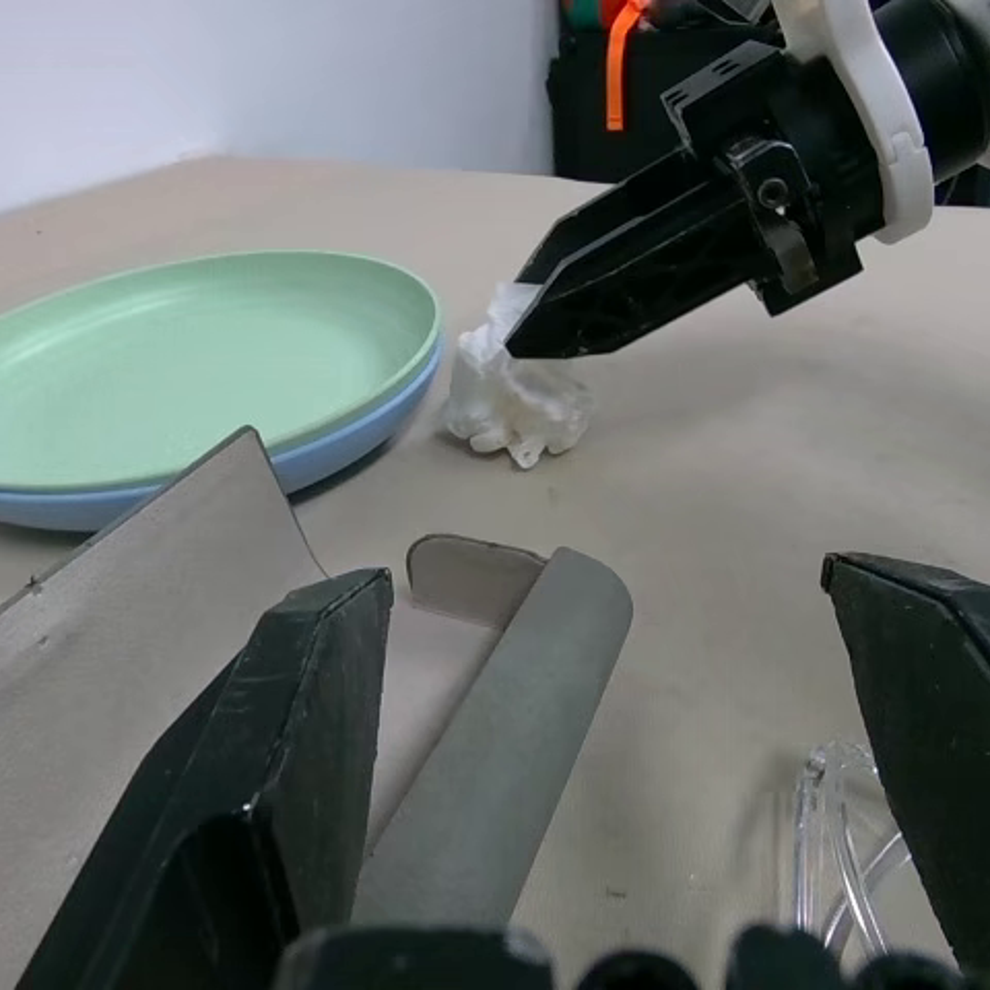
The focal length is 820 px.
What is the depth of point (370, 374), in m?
0.321
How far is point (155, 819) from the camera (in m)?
0.060
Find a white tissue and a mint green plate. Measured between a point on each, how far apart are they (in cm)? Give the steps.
White tissue: at (520, 407), depth ≈ 26.8 cm
Mint green plate: at (100, 386), depth ≈ 32.3 cm
Difference across the image ≈ 17.0 cm
Depth difference = 32.3 - 26.8 = 5.5 cm
Distance = sqrt(difference across the image^2 + depth difference^2) = sqrt(17.0^2 + 5.5^2) = 17.9 cm
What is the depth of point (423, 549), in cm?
20.3
